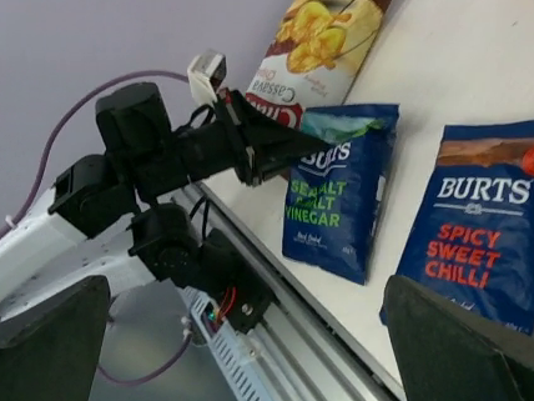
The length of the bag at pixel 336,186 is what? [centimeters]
Approximately 17.8 cm.
